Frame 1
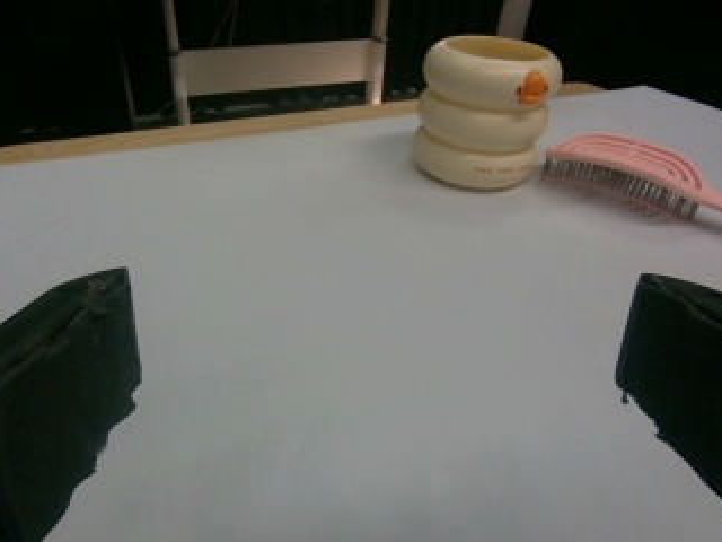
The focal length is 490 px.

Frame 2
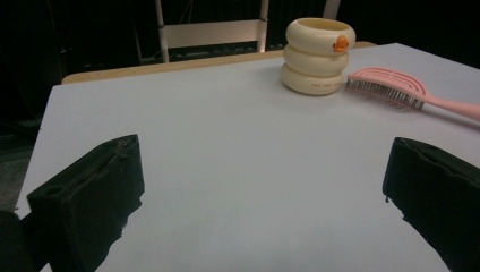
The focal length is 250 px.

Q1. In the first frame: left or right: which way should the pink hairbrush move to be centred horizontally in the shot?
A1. left

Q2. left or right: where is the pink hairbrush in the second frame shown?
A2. right

